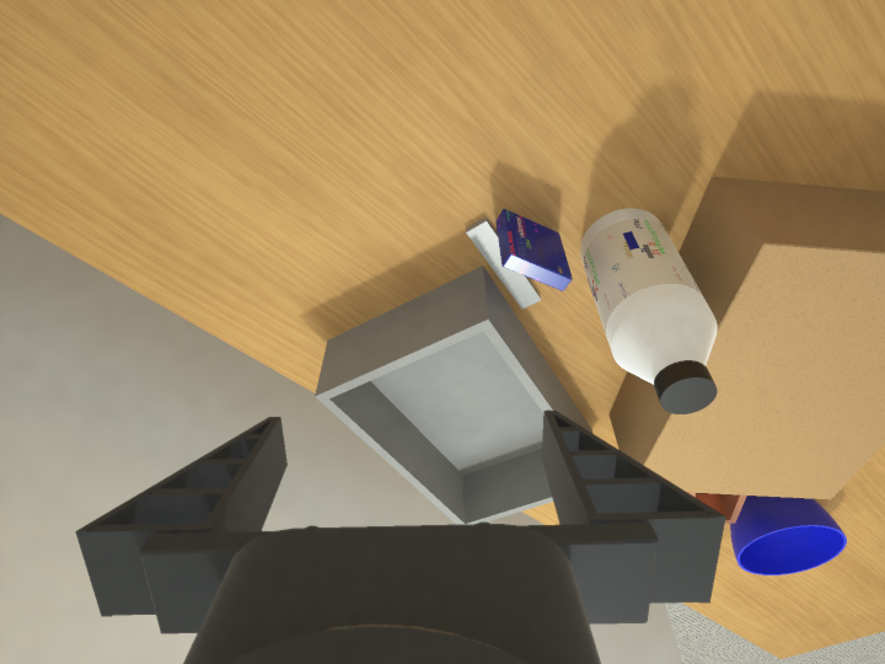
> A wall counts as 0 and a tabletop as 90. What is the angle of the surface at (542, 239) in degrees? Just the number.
0
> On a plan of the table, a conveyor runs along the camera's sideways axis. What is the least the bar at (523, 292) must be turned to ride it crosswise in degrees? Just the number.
34
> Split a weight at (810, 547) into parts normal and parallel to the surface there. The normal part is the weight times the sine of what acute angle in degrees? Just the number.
10
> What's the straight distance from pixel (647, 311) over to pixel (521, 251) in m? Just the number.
0.09
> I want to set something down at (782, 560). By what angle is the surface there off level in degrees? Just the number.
82
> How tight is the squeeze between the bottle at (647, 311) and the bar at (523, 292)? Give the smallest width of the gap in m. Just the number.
0.04
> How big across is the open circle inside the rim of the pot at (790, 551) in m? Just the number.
0.11
